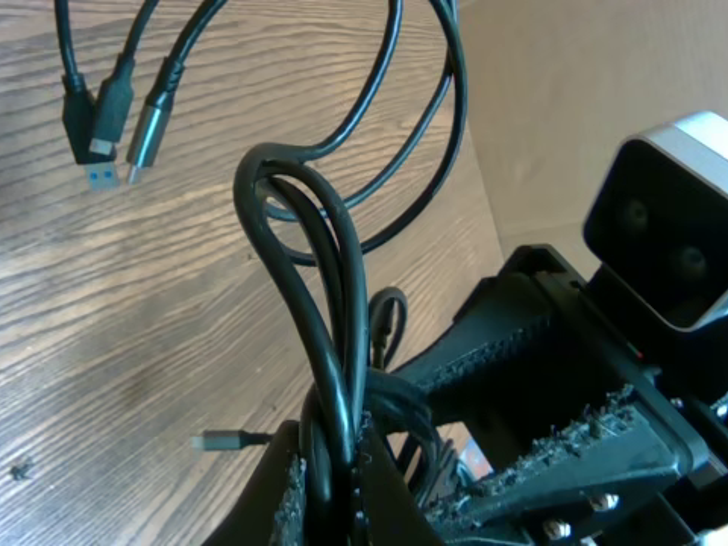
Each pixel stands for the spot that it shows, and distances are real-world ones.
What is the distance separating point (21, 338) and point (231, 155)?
0.20 m

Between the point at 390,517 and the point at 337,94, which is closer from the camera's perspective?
the point at 390,517

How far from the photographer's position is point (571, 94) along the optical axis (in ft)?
2.48

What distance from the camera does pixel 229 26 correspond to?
0.40 m

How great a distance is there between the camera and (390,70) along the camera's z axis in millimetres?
626

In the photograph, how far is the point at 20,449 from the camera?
0.23 m

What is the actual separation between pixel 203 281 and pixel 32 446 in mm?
143

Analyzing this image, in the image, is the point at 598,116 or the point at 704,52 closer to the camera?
the point at 704,52

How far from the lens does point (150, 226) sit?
31.2 centimetres

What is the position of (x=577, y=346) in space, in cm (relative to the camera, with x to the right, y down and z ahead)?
(6.5, 2.3, 15.5)

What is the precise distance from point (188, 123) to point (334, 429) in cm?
32.5

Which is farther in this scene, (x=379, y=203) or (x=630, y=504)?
(x=379, y=203)

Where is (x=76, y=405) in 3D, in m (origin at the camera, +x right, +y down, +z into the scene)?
(-0.157, 0.072, 0.259)

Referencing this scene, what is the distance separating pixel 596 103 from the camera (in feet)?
2.45

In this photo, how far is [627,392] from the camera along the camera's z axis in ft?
0.47

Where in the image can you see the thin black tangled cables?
(322, 305)

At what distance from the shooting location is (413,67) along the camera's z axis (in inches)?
27.00

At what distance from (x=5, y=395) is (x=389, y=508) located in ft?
0.81
